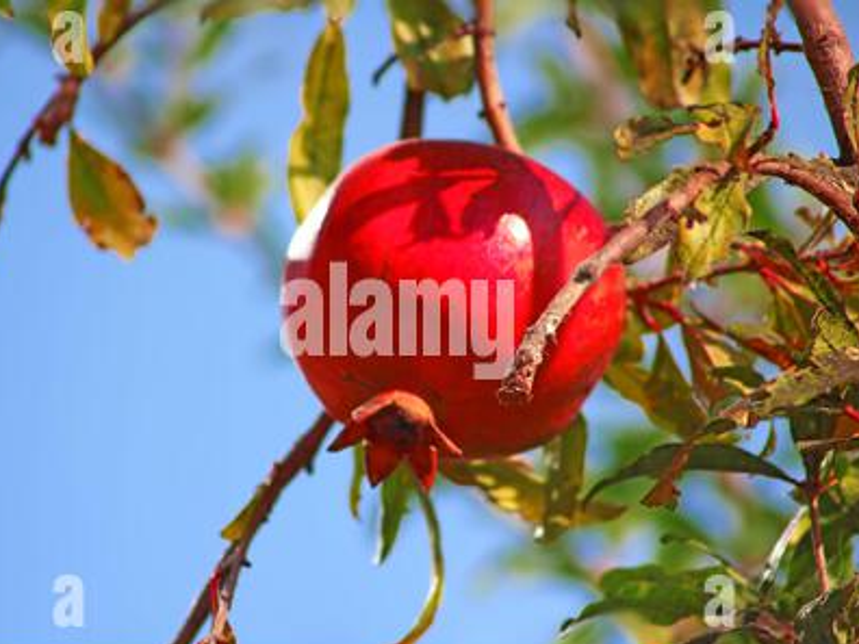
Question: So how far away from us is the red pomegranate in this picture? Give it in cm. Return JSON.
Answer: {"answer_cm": 66.0}

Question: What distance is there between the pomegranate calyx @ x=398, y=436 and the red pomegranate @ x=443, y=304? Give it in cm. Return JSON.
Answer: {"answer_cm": 3.8}

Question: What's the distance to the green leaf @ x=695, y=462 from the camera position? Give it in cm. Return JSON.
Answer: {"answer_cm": 73.5}

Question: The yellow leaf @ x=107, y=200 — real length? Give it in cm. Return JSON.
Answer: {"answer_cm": 4.1}

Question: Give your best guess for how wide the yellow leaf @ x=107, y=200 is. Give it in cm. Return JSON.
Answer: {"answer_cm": 2.1}

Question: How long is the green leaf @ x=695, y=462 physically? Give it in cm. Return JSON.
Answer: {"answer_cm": 5.6}

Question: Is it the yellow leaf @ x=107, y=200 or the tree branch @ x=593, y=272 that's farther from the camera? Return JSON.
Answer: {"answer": "yellow leaf"}

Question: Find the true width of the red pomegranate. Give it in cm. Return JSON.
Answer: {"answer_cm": 9.0}

